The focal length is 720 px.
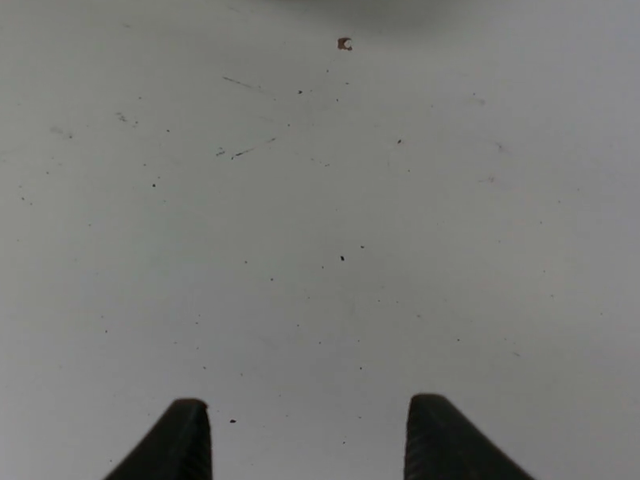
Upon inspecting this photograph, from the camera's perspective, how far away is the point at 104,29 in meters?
0.396

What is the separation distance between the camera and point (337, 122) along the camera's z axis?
37.1 cm

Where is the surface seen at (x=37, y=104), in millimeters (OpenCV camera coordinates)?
(-142, -68, 361)

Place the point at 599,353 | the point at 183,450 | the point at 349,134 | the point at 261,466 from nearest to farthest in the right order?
1. the point at 183,450
2. the point at 261,466
3. the point at 599,353
4. the point at 349,134

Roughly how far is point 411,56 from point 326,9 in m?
0.058

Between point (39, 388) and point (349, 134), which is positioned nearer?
point (39, 388)

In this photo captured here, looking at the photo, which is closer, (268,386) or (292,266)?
(268,386)

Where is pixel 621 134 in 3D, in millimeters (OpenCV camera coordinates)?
(154, -54, 382)

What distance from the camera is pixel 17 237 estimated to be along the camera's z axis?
31.7cm

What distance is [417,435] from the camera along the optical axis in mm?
105

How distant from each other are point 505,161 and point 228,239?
14.5 cm

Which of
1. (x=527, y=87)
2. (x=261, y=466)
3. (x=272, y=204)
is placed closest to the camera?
(x=261, y=466)

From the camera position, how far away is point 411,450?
111 millimetres

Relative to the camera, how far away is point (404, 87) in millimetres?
389

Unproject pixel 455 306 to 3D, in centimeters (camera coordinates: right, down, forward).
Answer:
(5.9, 2.9, 31.7)

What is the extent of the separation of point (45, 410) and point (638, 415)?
0.772 ft

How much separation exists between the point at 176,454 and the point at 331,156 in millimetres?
275

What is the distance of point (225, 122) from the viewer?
36.5 cm

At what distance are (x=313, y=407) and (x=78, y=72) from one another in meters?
0.218

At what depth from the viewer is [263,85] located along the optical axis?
0.382 m

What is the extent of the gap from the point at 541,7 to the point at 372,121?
14.0cm

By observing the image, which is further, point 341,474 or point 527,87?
point 527,87

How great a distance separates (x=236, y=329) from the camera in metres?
0.302
